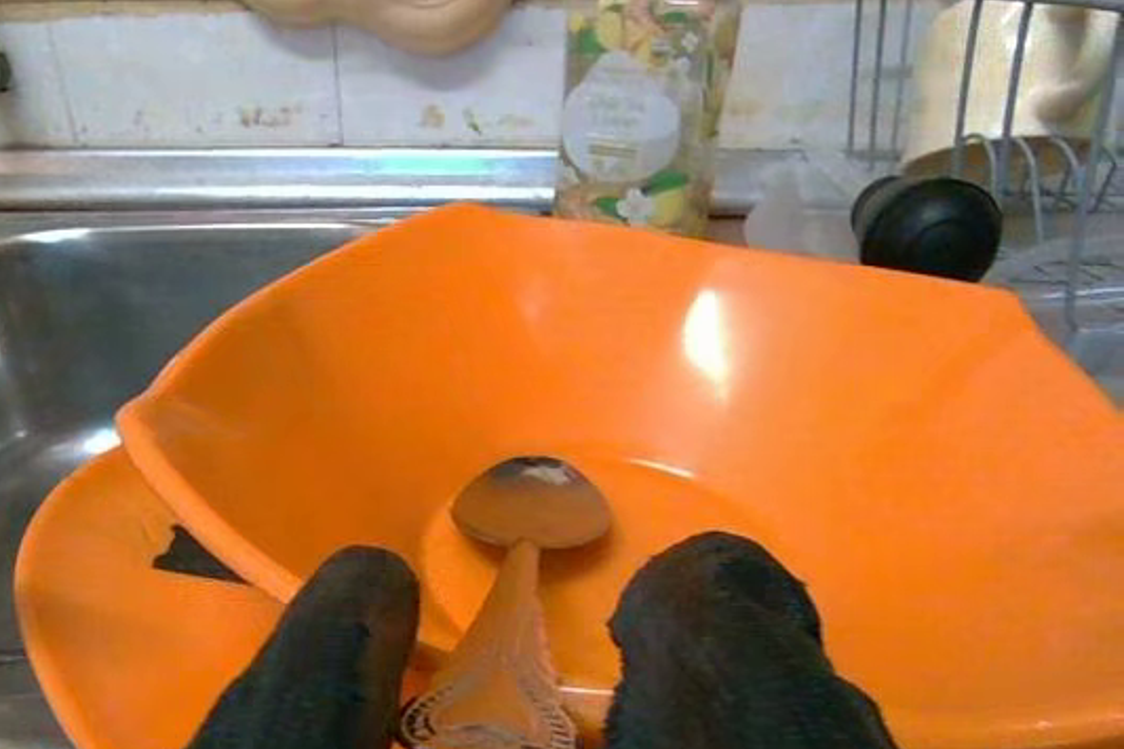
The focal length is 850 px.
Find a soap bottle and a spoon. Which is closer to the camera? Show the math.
Soap bottle: at (648, 58), depth ≈ 38.5 cm
Spoon: at (488, 718), depth ≈ 10.3 cm
Depths: 10.3 < 38.5
Closer to the camera: spoon
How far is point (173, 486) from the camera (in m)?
0.133
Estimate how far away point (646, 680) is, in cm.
8.8
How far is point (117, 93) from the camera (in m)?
0.552
